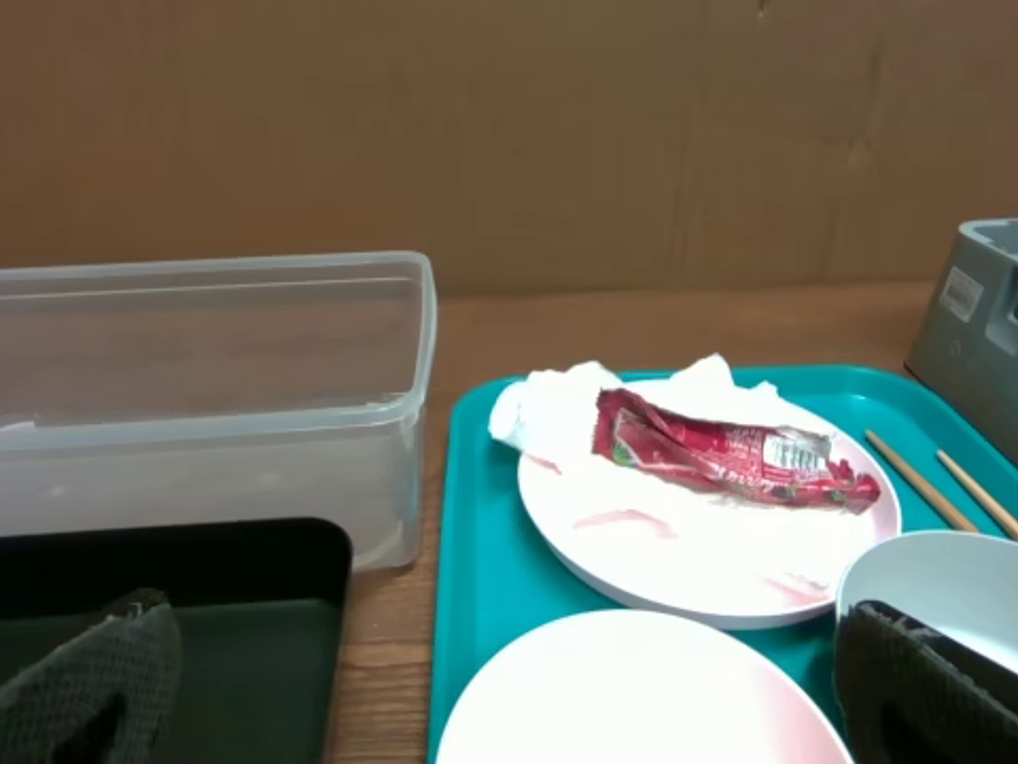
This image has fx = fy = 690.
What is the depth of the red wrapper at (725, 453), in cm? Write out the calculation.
Actual size ≈ 13.2 cm
Edge pixels: (598, 424), (879, 489)
Size in the image = sqrt((879 - 598)^2 + (489 - 424)^2) = 288 px
Distance from the camera = focal length * actual size / size in the image = 690 * 13.2 / 288 = 31.6 cm
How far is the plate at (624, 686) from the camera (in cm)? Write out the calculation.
Actual size ≈ 10.1 cm
Edge pixels: (467, 686), (796, 686)
Size in the image = 796 - 467 = 329 px
Distance from the camera = focal length * actual size / size in the image = 690 * 10.1 / 329 = 21.2 cm
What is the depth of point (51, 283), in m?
0.413
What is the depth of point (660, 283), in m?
0.626
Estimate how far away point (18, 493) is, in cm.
27.6
